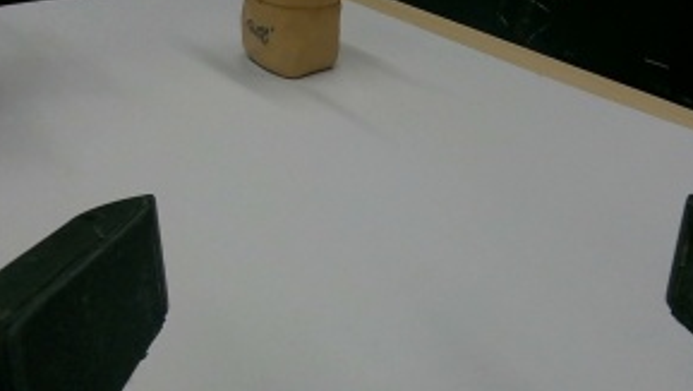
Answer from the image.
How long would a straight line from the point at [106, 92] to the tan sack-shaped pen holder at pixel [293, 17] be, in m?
Around 0.146 meters, point to point.
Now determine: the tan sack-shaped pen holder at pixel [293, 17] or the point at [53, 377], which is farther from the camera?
That would be the tan sack-shaped pen holder at pixel [293, 17].
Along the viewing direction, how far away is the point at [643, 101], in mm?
Around 456 millimeters.
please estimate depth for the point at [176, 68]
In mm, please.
422 millimeters, roughly.
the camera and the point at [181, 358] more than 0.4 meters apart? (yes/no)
no
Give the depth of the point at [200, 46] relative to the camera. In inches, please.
About 18.0 inches from the camera.
